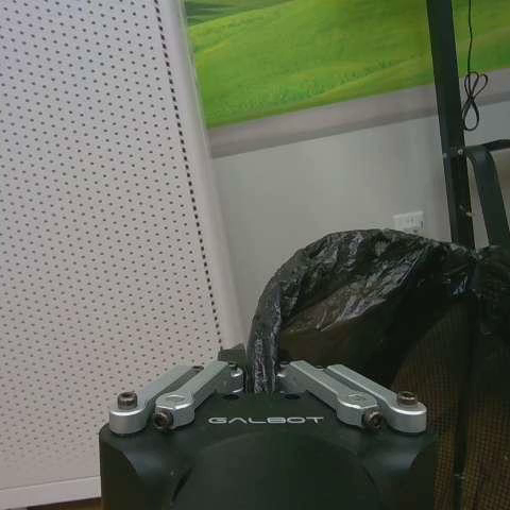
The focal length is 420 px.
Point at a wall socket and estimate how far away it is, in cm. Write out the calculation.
Location: (410, 222)
Opposite edges: (394, 223), (423, 223)
Span in the image = 423 - 394 = 29 px
Physical span ~ 8.1 cm
Distance from the camera = focal length * physical span / span in the image = 420 * 8.1 / 29 = 117.3 cm
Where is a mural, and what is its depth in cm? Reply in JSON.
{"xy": [273, 57], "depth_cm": 116.7}
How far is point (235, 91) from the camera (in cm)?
118.9
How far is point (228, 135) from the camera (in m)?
1.209
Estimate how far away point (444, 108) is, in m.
1.030
